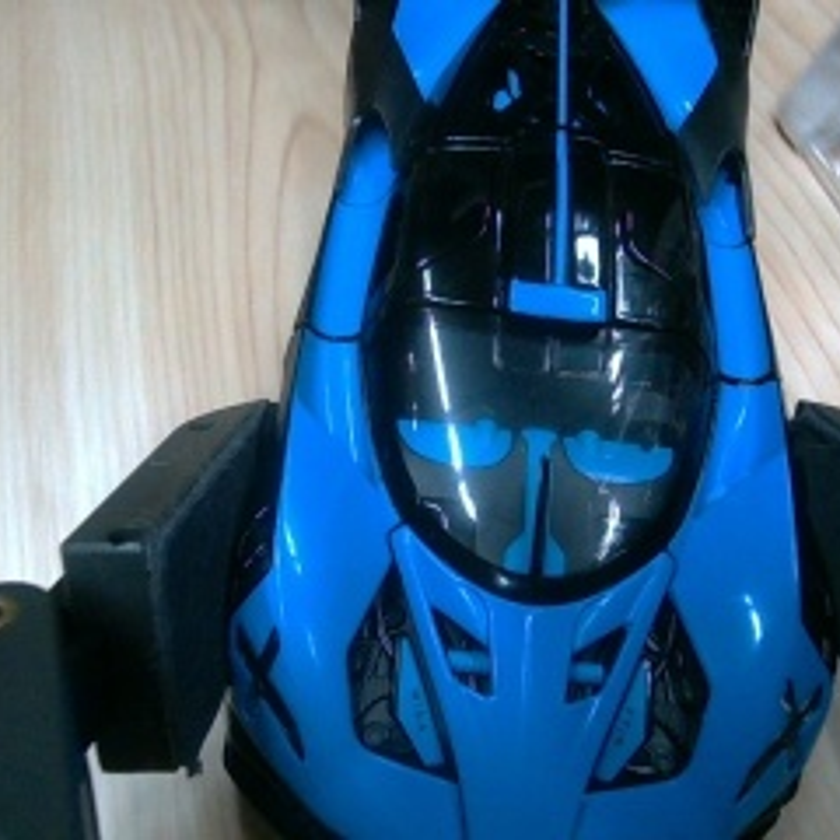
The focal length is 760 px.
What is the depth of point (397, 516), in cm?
7.6
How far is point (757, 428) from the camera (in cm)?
8.1
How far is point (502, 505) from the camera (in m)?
0.08
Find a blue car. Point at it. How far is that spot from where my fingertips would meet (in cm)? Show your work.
Where the fingertips would meet: pixel (510, 463), depth ≈ 11.2 cm
Blue car: pixel (530, 645), depth ≈ 7.1 cm
Forward = object depth − fingertip depth = 7.1 − 11.2 = -4.1 cm
Right of the fingertips ≈ -0.1 cm
Down from the fingertips ≈ 1.4 cm
Straight-line distance = √(forward² + right² + down²) = √((-4.1)² + (-0.1)² + 1.4²) = 4.3 cm
